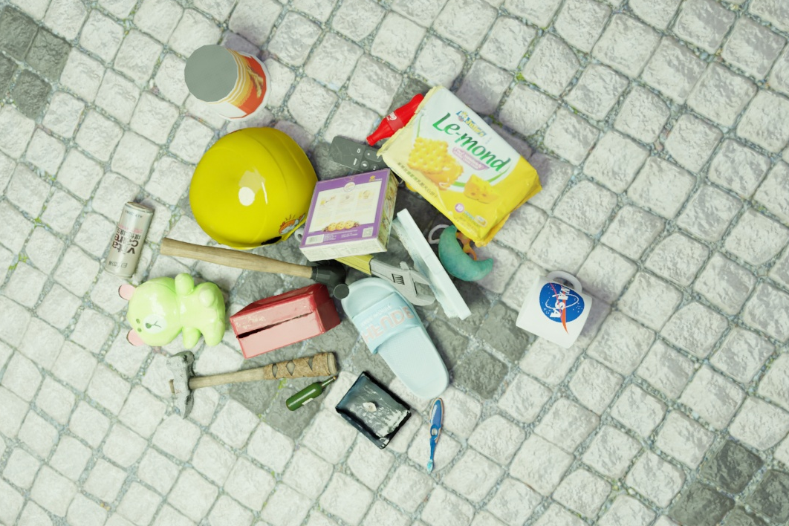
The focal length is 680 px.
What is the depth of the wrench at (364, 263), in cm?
115.2
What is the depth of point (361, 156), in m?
1.172
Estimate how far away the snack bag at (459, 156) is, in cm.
111.0
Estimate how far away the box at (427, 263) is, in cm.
112.0
